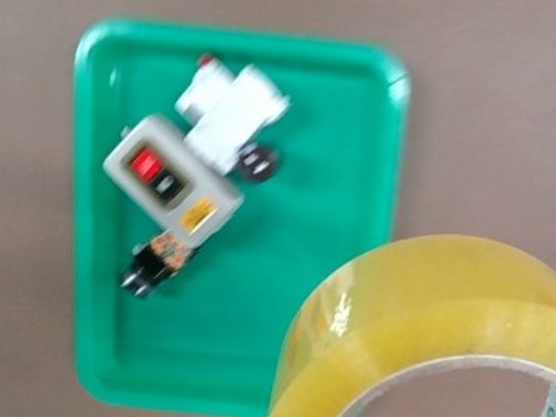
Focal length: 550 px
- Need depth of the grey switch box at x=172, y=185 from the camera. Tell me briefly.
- The grey switch box at x=172, y=185 sits 0.437 m from the camera.
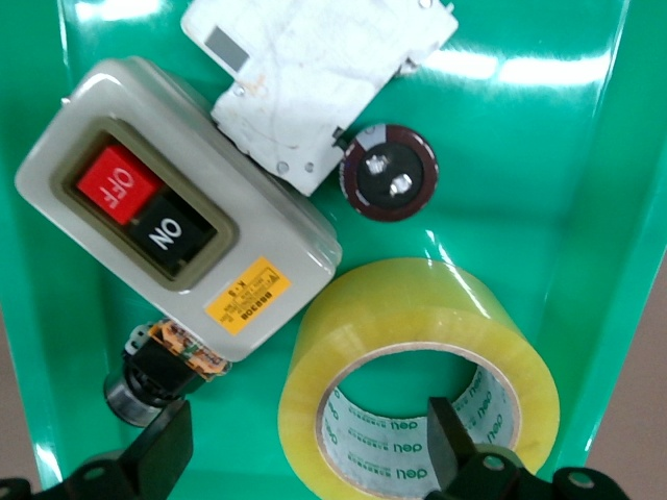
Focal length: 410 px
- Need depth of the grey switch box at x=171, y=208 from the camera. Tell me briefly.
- The grey switch box at x=171, y=208 sits 0.125 m from the camera.
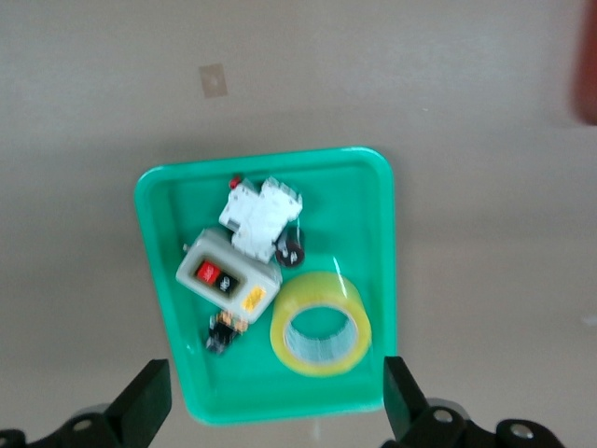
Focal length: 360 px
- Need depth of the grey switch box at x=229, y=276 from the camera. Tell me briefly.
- The grey switch box at x=229, y=276 sits 0.366 m from the camera.
